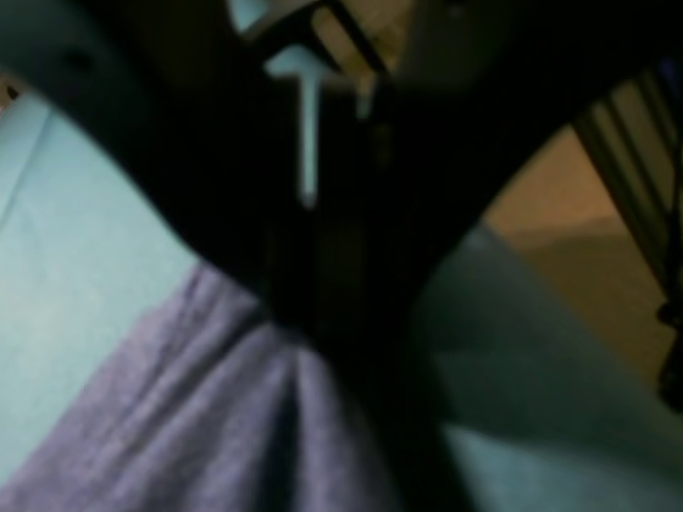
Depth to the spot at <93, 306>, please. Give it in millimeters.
~192 millimetres

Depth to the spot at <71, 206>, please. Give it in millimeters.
~294 millimetres

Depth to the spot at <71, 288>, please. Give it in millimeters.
~214 millimetres

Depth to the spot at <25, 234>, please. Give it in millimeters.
~309 millimetres

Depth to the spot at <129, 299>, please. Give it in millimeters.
~180 millimetres

